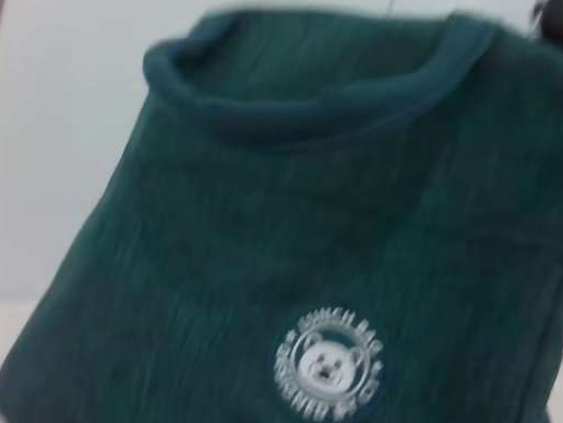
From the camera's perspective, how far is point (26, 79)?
0.446m

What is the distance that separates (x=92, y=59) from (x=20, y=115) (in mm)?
64

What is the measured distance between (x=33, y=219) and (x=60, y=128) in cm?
6.7

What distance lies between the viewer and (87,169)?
495mm

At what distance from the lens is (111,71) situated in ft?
1.597

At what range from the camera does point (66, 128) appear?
475mm

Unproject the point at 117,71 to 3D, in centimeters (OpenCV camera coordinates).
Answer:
(-12.0, -10.2, 49.0)

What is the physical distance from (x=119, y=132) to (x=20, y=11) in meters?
0.110

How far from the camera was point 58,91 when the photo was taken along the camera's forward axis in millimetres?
463

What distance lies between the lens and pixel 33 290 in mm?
492

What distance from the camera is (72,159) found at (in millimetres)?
485

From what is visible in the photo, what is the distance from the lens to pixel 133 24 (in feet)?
1.601

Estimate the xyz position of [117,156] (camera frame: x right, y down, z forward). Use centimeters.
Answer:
(-12.5, -4.2, 50.9)

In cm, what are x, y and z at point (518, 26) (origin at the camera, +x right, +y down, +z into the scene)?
(31.8, -24.8, 88.6)

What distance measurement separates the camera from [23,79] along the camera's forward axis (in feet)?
1.457

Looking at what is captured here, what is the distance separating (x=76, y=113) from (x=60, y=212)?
0.240ft
